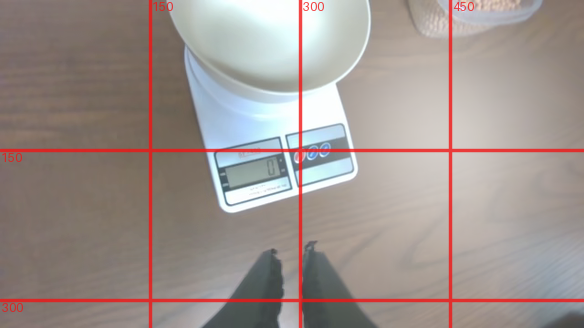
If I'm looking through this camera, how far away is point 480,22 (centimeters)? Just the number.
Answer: 34.5
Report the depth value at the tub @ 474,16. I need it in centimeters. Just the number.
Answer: 33.7
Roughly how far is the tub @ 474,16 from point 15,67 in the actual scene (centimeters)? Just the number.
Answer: 47.6
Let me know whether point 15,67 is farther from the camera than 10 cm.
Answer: yep
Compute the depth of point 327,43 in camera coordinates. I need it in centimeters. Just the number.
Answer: 30.3
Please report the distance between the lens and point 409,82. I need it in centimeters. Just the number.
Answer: 38.4
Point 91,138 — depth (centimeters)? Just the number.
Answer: 27.6
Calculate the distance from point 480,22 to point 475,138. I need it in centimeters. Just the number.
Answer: 14.5
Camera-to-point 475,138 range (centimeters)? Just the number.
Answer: 39.7
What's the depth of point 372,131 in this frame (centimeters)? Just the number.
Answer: 35.6
